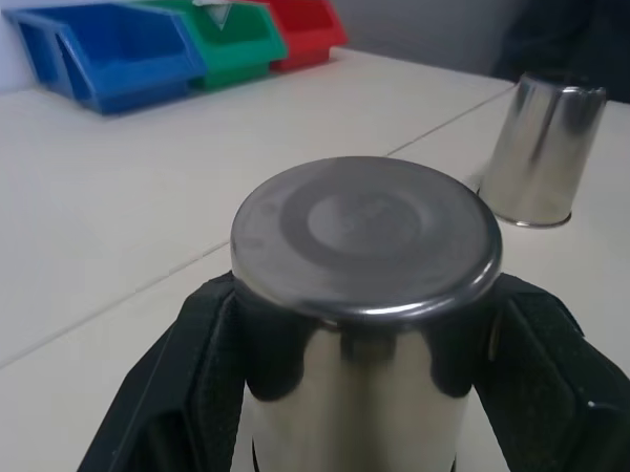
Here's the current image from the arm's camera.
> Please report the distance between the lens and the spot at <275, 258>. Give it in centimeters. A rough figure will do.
7 cm
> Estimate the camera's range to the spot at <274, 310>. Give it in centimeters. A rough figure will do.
6 cm
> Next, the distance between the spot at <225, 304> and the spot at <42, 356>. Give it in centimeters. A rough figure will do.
14 cm
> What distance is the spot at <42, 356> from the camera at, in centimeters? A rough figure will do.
17 cm
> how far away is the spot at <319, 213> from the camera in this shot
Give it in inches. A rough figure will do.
3 in
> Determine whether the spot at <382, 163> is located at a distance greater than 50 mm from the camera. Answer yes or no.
yes
